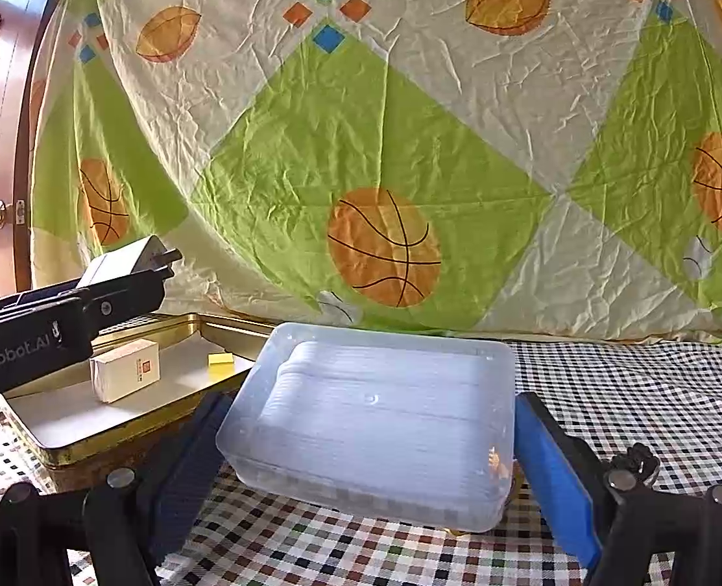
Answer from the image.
viewer distance to the spot at pixel (181, 120) (inches)	22
farther from viewpoint the spot at pixel (701, 175) vs the tray at (156, 419)	spot at pixel (701, 175)
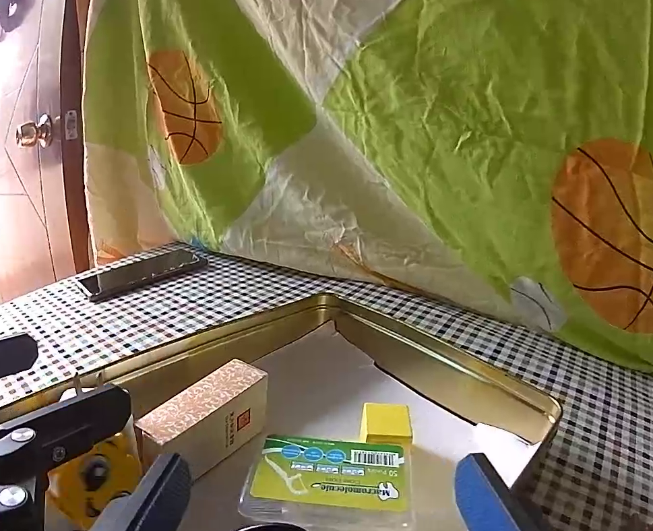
viewer distance to the spot at pixel (418, 418) (inches)	10
farther from viewpoint the spot at pixel (535, 416) vs the spot at pixel (451, 23)	spot at pixel (451, 23)
